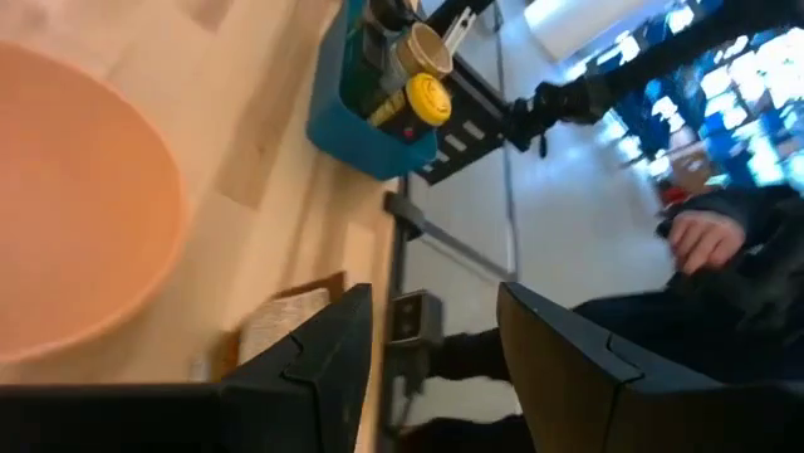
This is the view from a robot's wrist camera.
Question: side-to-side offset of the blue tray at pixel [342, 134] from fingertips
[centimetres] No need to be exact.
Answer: left 7 centimeters

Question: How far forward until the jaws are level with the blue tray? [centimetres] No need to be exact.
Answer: around 29 centimeters

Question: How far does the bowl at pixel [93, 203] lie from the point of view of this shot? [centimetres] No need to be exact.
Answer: around 24 centimeters

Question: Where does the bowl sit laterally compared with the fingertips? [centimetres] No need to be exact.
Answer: left 19 centimeters

